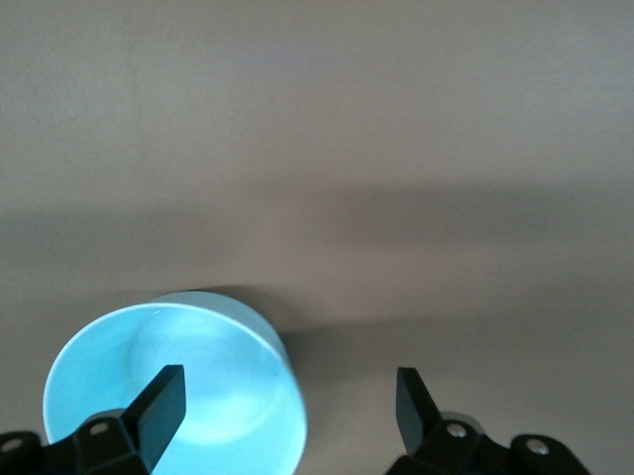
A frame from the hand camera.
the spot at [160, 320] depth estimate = 20.7 cm
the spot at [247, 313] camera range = 19.2 cm
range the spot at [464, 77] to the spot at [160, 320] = 19.9 cm
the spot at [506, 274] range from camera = 20.4 cm
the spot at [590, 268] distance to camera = 20.3 cm
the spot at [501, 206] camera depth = 19.6 cm
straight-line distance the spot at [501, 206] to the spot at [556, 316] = 7.1 cm
